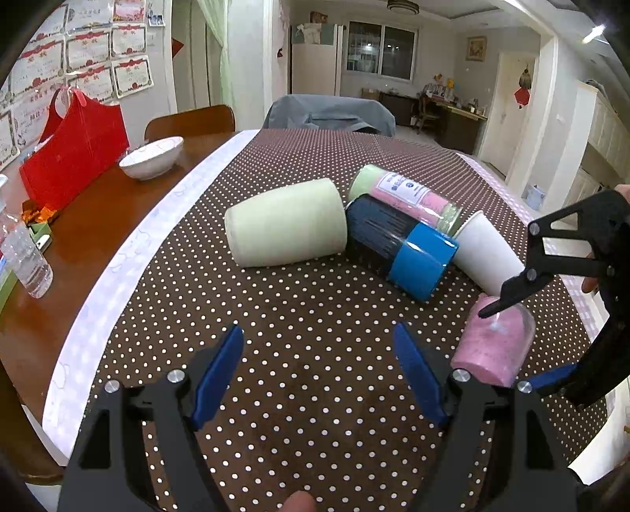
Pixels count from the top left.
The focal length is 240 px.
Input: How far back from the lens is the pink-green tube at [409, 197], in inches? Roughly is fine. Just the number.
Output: 10
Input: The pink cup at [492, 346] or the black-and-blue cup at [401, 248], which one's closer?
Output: pink cup
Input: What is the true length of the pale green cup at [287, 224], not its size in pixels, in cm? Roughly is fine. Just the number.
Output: 10
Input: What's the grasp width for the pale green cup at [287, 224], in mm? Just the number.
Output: 72
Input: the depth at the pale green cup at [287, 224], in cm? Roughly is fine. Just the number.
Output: 21
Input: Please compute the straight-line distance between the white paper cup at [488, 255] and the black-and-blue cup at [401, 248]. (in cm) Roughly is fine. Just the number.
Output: 10
